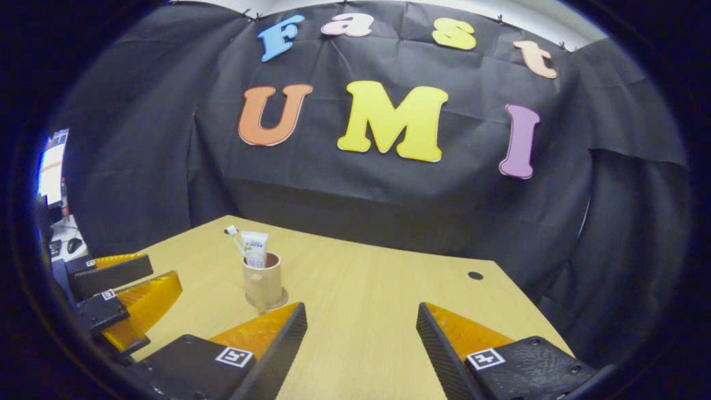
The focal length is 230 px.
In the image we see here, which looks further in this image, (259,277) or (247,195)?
(247,195)

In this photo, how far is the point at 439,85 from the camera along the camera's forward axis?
56.0 centimetres

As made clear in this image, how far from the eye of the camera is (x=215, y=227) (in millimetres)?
686

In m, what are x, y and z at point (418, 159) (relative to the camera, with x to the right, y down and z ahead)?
(0.180, -0.133, 0.608)

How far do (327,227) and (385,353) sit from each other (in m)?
0.481

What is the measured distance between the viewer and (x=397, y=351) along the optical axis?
0.918 ft

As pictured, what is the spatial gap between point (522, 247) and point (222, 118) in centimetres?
122.7

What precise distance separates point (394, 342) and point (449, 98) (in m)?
0.717

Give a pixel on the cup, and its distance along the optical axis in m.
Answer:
(263,281), 0.334 m

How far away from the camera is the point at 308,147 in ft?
2.192

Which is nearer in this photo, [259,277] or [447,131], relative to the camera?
[259,277]

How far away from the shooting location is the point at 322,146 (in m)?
0.660

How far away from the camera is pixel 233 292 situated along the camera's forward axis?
37.4 centimetres

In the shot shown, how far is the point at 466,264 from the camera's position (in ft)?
2.033

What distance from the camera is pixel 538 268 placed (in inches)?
21.21

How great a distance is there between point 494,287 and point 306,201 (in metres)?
0.647

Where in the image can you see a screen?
[49,174]

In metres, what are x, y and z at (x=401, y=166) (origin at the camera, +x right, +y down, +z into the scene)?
(0.132, -0.112, 0.618)

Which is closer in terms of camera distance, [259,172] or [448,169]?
[448,169]
